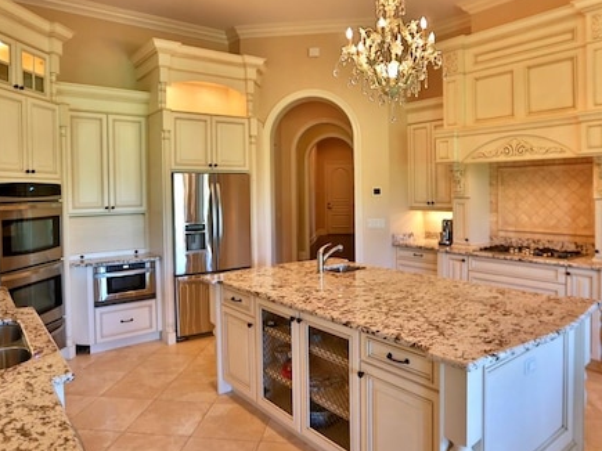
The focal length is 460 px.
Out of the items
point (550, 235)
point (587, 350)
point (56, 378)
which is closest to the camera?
point (56, 378)

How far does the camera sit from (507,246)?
4.54 m

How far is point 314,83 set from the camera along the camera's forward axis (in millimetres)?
5159

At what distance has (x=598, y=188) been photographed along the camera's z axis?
374cm

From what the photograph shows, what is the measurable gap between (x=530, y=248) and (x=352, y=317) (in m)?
2.90

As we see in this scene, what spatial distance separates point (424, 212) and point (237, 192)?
2.19m

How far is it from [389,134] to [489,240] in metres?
1.52

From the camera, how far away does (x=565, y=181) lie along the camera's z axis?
429 centimetres

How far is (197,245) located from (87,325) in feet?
3.95

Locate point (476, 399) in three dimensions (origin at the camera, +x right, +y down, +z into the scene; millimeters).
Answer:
(644, 634, 1758)

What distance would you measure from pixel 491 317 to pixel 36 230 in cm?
334

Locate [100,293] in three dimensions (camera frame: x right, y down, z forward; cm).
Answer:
(-184, 62, 427)

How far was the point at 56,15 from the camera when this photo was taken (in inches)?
172

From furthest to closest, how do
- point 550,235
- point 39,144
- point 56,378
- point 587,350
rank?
1. point 550,235
2. point 39,144
3. point 587,350
4. point 56,378

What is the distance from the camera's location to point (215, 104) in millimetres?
5334

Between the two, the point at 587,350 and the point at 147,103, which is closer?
the point at 587,350

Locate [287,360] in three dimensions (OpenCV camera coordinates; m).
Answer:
(-0.09, 0.82, 2.88)

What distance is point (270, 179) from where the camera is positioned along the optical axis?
5216 mm

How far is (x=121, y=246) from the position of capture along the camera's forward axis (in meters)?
4.70

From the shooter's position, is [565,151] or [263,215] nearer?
[565,151]

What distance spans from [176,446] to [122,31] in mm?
4040

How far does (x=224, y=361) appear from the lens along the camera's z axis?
332cm
